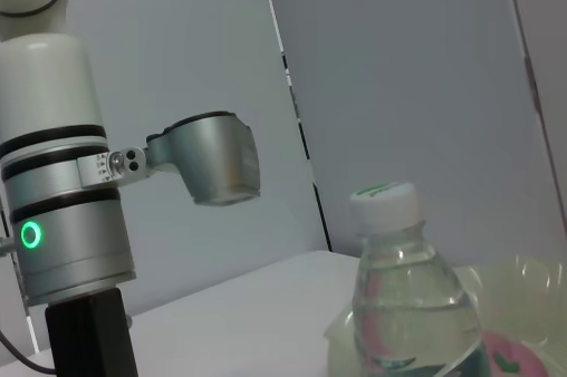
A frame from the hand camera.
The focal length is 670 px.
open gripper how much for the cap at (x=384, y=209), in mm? 32 mm
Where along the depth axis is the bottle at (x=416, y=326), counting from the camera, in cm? 31.7 cm
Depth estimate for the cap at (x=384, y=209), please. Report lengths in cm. 31.7 cm
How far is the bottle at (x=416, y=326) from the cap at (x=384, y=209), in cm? 5.6 cm
